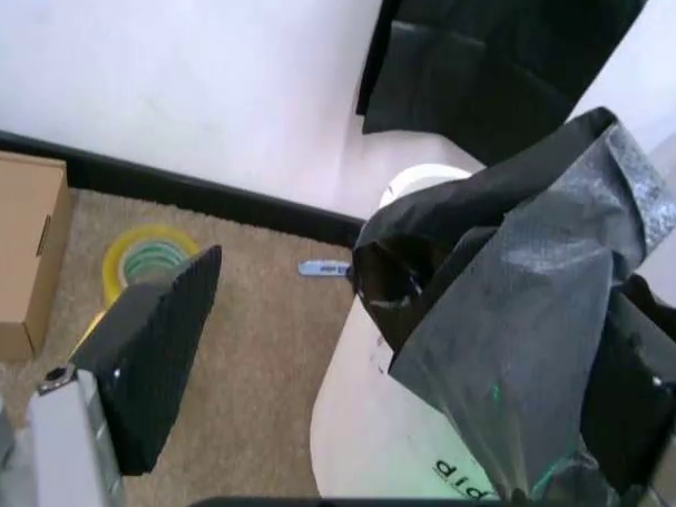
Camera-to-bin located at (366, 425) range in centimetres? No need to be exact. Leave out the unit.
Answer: 32
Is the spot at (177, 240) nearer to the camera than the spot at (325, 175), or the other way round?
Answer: spot at (177, 240)
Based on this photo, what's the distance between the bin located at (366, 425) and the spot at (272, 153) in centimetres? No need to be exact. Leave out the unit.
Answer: 35
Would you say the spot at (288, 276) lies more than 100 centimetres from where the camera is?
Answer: no
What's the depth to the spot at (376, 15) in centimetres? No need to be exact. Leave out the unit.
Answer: 46
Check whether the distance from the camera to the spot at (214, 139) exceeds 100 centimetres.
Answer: no
